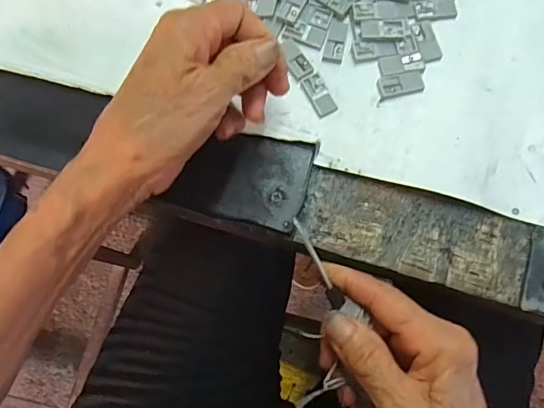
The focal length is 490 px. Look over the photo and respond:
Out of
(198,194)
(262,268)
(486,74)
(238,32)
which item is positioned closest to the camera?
(238,32)

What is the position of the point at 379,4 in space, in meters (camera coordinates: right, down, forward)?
(0.072, -0.132, 0.324)

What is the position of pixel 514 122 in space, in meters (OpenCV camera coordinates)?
(0.156, -0.053, 0.314)

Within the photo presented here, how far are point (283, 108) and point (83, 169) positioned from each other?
150 mm

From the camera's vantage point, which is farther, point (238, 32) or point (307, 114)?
point (307, 114)

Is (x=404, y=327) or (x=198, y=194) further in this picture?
(x=198, y=194)

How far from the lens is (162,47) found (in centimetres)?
21.5

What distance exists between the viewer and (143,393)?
13.20 inches

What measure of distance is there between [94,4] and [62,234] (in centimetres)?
19.3

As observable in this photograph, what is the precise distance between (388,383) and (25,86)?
0.271m

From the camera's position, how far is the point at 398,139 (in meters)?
0.305

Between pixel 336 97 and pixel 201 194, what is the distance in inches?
4.24

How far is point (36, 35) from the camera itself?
0.323m

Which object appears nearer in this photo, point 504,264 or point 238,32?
point 238,32

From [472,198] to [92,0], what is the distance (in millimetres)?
279

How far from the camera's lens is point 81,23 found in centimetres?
32.6

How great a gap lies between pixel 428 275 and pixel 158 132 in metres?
0.184

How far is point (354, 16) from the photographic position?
0.321 metres

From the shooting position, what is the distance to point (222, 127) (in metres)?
0.263

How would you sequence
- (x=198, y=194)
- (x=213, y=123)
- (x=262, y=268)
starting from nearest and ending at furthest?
(x=213, y=123), (x=198, y=194), (x=262, y=268)

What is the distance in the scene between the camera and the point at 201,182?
0.291 metres

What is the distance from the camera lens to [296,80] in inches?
12.51

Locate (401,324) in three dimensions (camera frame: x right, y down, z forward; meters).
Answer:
(0.063, 0.059, 0.238)
